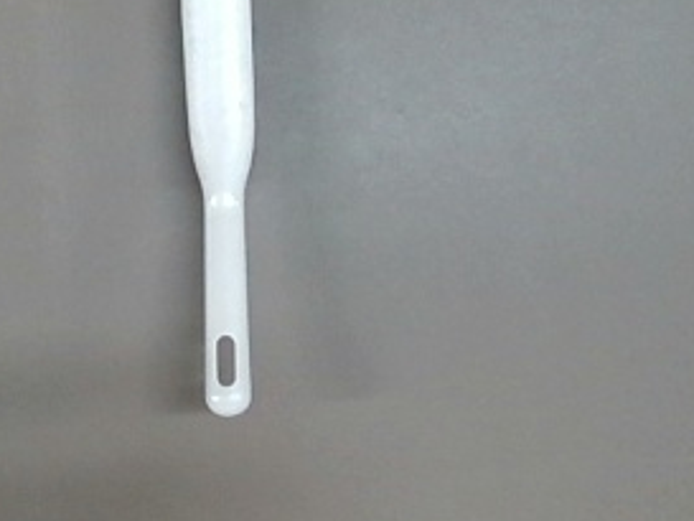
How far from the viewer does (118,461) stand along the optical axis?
610mm

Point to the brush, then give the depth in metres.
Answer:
(219, 158), 0.555 metres

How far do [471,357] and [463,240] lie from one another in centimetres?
7.3

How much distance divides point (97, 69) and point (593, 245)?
0.325 m

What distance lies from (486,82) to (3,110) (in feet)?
0.975

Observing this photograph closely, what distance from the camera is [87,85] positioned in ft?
1.952

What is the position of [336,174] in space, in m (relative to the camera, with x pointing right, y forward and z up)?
(-0.007, 0.611, 0.053)

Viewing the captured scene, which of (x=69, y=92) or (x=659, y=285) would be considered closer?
(x=69, y=92)

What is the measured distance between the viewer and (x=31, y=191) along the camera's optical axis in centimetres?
59.6

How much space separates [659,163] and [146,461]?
1.214 ft

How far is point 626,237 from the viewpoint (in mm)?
630

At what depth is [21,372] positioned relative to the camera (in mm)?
601

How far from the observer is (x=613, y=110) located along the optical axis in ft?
2.048

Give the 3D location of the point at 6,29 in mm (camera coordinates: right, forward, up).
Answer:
(-208, 589, 142)

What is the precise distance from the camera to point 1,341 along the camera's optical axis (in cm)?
59.9

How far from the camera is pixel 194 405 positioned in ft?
2.008
